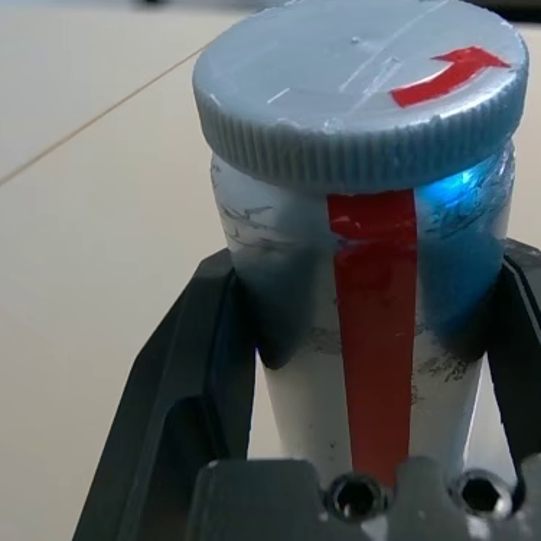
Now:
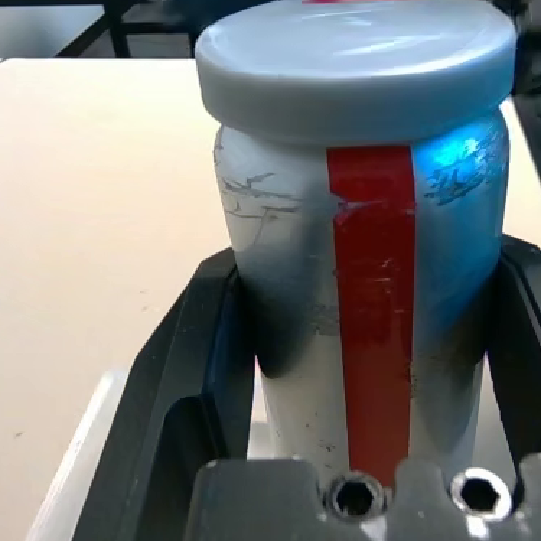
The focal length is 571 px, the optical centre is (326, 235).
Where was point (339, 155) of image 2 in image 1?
moved
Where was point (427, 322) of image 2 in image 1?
on the gripper
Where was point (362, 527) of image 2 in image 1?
on the gripper
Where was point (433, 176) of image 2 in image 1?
moved
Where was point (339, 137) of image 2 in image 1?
moved
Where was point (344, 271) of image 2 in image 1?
moved
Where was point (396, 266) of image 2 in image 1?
moved
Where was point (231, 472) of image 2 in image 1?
on the gripper
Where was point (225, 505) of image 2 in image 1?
on the gripper
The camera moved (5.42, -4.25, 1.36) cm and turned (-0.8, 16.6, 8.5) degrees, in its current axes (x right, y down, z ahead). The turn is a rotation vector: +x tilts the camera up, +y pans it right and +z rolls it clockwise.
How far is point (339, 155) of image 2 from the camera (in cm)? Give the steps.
Match in image 1: it moved, so can't triangulate
Depth ≈ 8.3 cm
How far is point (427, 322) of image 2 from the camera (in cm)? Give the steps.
Match in image 1: it moves with the camera, so can't triangulate
Depth ≈ 9.7 cm
